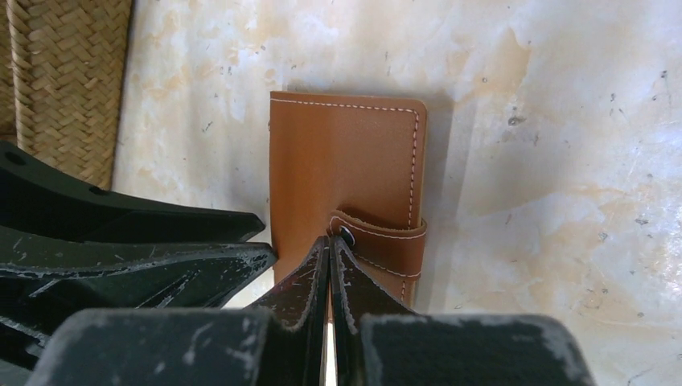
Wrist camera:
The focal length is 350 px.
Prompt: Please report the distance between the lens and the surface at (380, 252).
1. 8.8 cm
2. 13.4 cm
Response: 2

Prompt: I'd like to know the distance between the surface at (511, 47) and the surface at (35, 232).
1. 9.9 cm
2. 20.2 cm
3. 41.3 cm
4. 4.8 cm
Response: 2

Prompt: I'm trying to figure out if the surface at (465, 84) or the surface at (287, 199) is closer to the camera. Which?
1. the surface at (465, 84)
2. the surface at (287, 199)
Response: 1

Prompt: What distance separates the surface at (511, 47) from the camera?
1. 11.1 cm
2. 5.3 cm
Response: 1

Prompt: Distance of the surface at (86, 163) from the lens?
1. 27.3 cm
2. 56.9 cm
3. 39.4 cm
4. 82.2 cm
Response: 1

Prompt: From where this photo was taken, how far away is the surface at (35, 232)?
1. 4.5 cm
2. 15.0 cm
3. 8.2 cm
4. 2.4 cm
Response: 2

